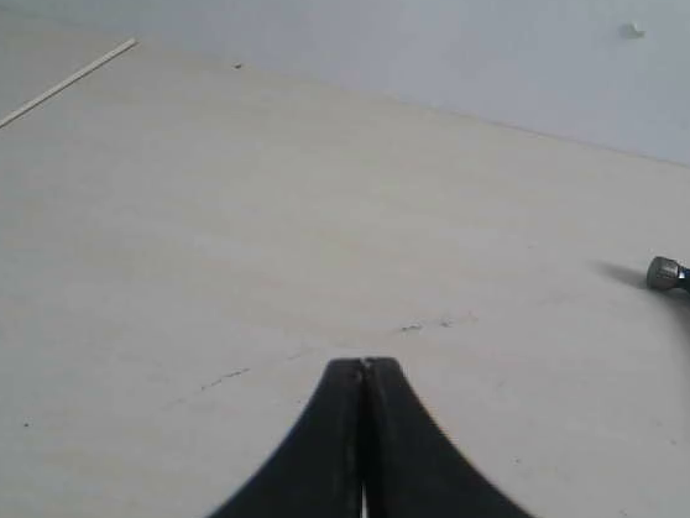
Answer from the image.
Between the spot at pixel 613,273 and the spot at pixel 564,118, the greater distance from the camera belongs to the spot at pixel 564,118.
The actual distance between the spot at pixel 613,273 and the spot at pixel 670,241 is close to 3.6 inches.
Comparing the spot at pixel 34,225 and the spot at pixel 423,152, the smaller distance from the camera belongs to the spot at pixel 34,225.
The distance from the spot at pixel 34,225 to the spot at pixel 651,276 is 17.2 inches.
